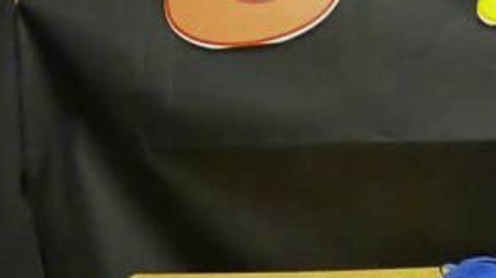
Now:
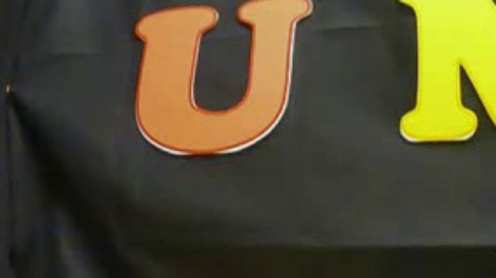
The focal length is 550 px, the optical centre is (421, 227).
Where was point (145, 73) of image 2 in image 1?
out of view
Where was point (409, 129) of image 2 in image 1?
[488, 11]
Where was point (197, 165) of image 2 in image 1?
[239, 59]
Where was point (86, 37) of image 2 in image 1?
out of view
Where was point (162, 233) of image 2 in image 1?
[200, 141]
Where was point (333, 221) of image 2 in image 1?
[404, 116]
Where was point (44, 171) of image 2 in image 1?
[59, 83]
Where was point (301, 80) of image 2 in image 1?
out of view
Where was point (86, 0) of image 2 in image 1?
out of view
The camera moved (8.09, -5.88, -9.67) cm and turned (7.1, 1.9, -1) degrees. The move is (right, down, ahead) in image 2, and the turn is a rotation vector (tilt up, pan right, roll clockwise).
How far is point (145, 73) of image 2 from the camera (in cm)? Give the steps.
Same point in image 1: out of view, so can't triangulate
Estimated depth ≈ 75.5 cm
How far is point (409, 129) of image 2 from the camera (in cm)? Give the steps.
Same point in image 1: (488, 11)
Lens distortion: too large to triangulate
Estimated depth ≈ 74.0 cm
